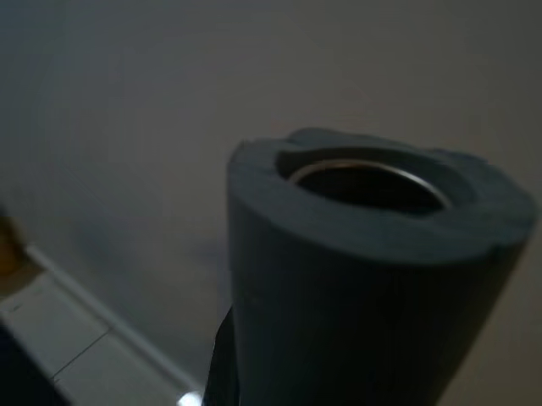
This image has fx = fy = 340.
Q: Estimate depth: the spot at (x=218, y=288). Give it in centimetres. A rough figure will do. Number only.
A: 45
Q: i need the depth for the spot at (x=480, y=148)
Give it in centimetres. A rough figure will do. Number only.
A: 20
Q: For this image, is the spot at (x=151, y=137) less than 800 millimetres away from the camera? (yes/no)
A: yes
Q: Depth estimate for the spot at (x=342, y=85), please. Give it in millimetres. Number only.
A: 230
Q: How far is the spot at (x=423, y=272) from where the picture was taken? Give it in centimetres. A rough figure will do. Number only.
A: 8
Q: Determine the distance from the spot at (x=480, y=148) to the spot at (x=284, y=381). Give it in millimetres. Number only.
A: 182
